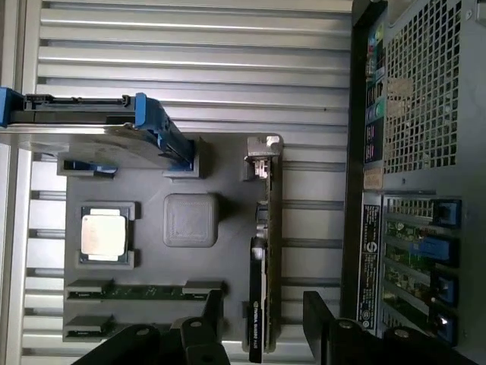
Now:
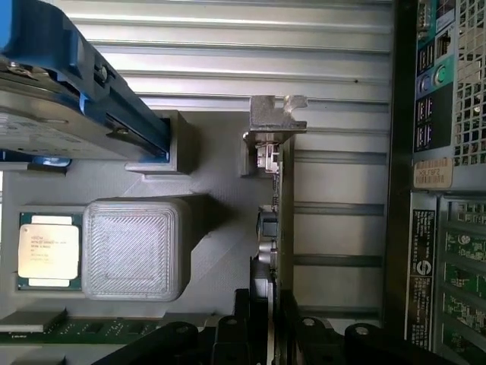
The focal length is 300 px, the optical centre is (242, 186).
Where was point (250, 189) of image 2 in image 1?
[248, 189]
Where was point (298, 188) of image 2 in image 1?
[284, 189]
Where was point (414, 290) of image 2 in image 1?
[364, 263]
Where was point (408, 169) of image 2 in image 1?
[361, 176]
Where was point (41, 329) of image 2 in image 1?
[100, 290]
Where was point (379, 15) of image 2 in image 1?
[342, 61]
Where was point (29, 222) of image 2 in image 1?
[89, 213]
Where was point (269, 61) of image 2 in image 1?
[261, 95]
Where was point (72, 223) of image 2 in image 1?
[120, 214]
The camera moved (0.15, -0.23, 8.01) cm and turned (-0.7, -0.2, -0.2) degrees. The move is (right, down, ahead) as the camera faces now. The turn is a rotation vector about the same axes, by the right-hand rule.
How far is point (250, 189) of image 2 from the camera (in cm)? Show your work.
Same point in image 1: (248, 189)
Lens distortion: small
Corrected for the turn = (248, 189) rotated by (0.7, 0.2, 0.2) degrees = (249, 185)
Shift in y = 185 - 189 = -4 px, too small to triangulate
Depth by eye: about 21.7 cm
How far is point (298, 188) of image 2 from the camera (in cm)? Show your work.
Same point in image 1: (284, 189)
Lens distortion: small
Corrected for the turn = (284, 189) rotated by (0.7, 0.2, 0.2) degrees = (285, 185)
Shift in x = 285 - 298 = -13 px
Pixels from centre = 285 - 242 = 43 px
Depth = (focal length * move right - pixels from centre * move ahead) / shift = (300 * 0.15 - 43 * 8.01) / (-13) = (45 - 344.43) / (-13) = -299.43 / (-13) = 23.0 cm
